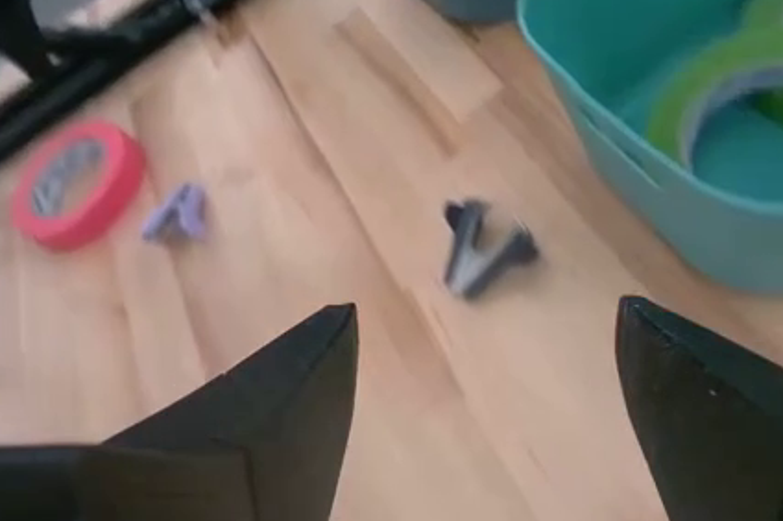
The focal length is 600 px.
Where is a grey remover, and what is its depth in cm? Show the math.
Pixel: (471, 261)
Opposite edges: (451, 249), (538, 249)
Apparent span = 538 - 451 = 87 px
Physical span ≈ 4.9 cm
Depth = focal length * physical span / apparent span = 600 * 4.9 / 87 = 33.8 cm
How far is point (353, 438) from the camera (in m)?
0.330
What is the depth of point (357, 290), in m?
0.376
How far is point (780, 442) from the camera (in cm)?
6.3
